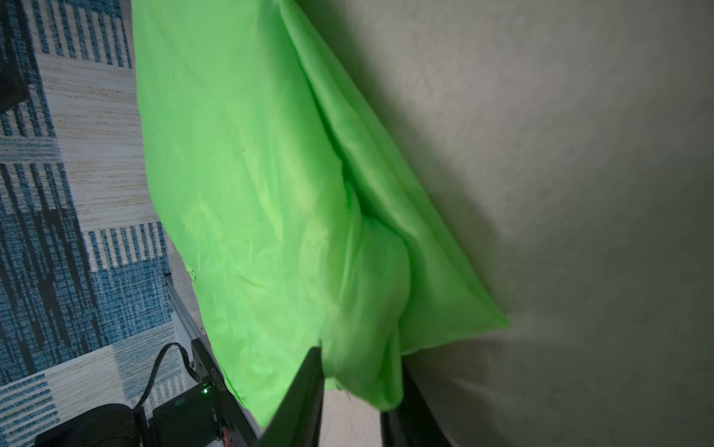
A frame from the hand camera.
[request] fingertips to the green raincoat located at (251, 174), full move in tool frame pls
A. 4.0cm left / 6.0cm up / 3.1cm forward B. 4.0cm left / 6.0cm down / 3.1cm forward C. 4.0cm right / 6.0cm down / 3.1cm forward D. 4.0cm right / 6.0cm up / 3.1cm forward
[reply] A. 4.0cm left / 6.0cm up / 3.1cm forward
